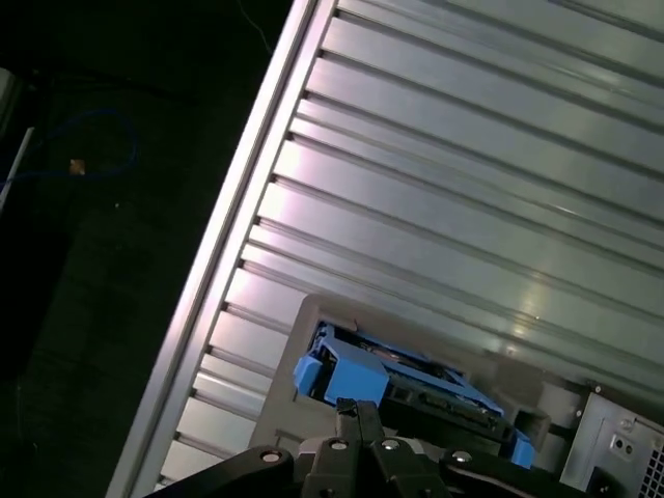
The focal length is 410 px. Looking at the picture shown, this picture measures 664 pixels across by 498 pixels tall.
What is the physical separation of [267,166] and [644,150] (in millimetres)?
332

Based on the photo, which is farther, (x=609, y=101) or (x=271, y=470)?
(x=609, y=101)

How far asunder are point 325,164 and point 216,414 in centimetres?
23.6

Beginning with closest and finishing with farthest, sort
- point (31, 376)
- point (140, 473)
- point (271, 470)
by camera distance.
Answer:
point (271, 470) < point (140, 473) < point (31, 376)

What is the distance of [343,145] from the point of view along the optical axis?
0.36 meters

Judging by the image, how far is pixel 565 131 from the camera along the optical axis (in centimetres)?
35.8

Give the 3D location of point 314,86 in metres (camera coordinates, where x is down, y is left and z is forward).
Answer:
(-0.148, 0.016, 0.362)

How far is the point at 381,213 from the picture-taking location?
0.36 metres

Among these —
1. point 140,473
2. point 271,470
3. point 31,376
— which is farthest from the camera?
point 31,376

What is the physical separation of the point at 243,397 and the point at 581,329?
0.30m

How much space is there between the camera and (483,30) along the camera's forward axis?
0.36 metres

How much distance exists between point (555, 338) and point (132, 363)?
1.11 metres

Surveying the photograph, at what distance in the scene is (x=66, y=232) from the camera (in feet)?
3.80

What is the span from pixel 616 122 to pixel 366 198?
9.09 inches

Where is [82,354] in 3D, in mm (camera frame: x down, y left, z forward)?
(281, 701, 1138)

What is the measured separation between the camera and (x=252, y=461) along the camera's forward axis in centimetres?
10.2

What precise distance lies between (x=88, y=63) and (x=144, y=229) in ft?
1.69

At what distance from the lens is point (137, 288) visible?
114.4 cm

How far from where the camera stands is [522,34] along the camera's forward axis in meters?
0.36

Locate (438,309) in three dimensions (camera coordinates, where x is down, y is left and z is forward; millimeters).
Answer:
(48, -91, 355)

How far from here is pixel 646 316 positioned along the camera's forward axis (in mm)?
352

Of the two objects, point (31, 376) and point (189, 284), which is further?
point (31, 376)

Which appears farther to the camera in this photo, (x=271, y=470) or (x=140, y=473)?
(x=140, y=473)
